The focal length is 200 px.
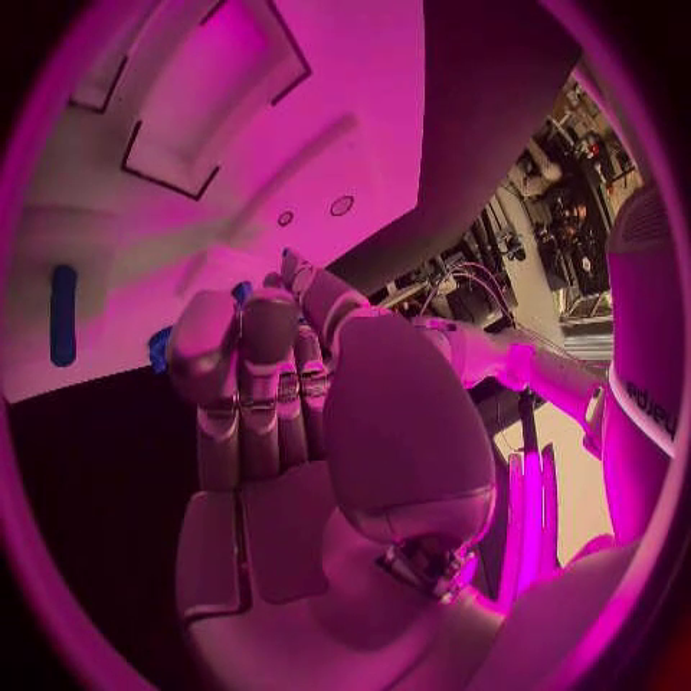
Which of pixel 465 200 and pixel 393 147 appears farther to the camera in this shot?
pixel 465 200

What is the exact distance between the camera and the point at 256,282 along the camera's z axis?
0.638 ft

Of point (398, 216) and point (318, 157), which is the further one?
point (398, 216)

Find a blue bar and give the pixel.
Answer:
[64,313]

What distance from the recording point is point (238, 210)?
0.347 feet

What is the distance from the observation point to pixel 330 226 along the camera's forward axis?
0.177 meters

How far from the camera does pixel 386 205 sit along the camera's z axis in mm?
192

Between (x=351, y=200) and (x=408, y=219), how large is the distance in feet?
0.455

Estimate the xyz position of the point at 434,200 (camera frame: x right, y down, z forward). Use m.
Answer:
(0.132, -0.165, 0.232)

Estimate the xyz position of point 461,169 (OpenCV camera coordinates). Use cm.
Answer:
(14.9, -17.5, 17.8)

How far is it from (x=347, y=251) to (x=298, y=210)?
0.126 metres

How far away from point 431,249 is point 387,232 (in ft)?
0.960

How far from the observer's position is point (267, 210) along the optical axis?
118 millimetres

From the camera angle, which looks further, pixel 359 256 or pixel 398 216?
pixel 359 256

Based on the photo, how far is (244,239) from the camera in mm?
130

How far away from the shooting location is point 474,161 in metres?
0.172

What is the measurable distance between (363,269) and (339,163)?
0.864ft

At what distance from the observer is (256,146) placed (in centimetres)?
7.5
